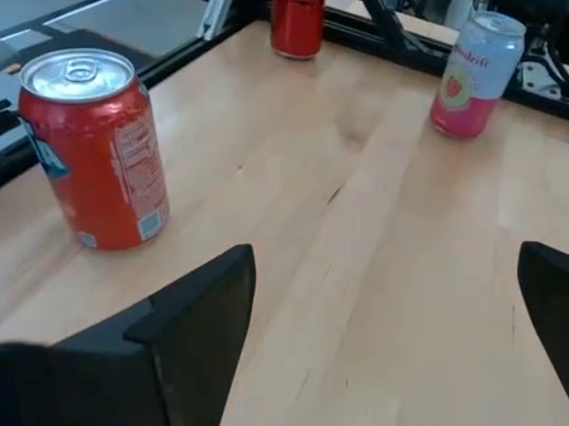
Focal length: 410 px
**Question:** If the robot shifts sideways to the camera's left, does it go toward or away from the pink-and-white can at column 472, row 75?
**Answer:** away from

**Question:** Working rightmost-first in the camera view, which should be grasped before the other, the dark red cola can at column 297, row 12 or the pink-and-white can at column 472, row 75?
**Answer:** the pink-and-white can

